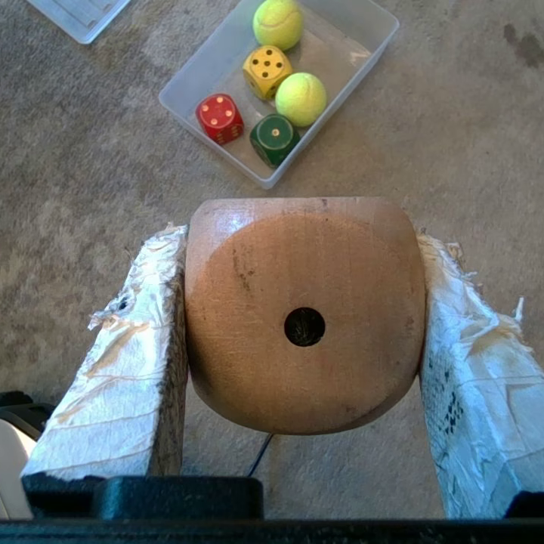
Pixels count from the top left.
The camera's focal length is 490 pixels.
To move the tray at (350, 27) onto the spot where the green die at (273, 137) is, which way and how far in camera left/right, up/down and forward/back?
left by 10.3 centimeters, down by 15.6 centimeters and back by 3.7 centimeters
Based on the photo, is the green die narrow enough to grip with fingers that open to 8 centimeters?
yep
